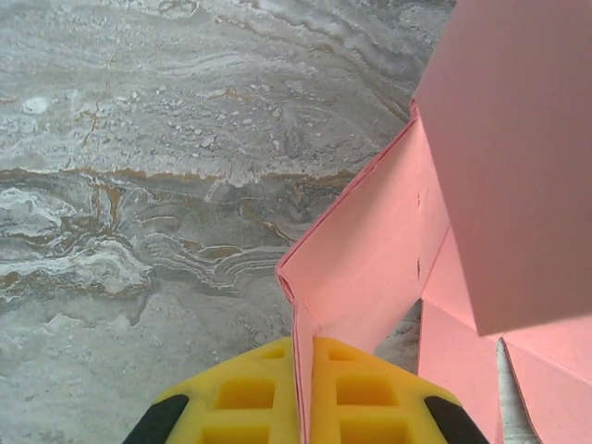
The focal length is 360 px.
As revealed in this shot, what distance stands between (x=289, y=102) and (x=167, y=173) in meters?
0.072

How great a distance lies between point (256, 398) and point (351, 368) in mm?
20

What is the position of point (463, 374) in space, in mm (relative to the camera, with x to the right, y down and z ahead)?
(65, 60, 143)

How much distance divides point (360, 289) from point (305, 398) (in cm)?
5.9

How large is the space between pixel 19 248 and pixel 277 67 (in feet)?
0.485

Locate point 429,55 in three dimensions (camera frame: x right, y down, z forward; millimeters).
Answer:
(77, -100, 215)

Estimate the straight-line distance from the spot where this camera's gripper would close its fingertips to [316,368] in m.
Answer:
0.021

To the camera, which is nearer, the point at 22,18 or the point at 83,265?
the point at 83,265

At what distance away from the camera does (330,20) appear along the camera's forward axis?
0.216m

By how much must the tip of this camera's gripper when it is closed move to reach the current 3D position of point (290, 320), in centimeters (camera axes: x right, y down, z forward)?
(-0.5, 0.5, 5.4)

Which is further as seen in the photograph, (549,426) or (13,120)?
(13,120)

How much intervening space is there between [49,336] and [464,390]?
0.159m

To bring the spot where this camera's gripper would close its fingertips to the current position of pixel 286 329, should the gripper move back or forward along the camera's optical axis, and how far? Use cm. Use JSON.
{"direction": "forward", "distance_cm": 5.2}

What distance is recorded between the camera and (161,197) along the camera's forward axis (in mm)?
160

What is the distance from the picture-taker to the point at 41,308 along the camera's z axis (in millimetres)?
137

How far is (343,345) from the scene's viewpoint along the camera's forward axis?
0.084 meters

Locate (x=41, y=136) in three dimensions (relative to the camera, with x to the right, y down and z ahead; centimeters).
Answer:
(-11.9, -4.0, 16.5)

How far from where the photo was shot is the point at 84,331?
0.445ft

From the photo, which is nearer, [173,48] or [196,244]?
[196,244]

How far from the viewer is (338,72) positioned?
201 millimetres

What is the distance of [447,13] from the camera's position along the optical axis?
0.232 metres

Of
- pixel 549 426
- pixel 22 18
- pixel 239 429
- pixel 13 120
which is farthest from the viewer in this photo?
pixel 22 18

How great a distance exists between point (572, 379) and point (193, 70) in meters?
0.223

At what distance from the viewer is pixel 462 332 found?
0.150 meters

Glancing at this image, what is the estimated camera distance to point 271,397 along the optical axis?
71mm

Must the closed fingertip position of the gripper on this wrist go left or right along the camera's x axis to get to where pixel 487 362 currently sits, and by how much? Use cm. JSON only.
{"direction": "right", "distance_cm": 7.5}

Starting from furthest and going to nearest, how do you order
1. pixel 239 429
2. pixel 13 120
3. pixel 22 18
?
pixel 22 18
pixel 13 120
pixel 239 429
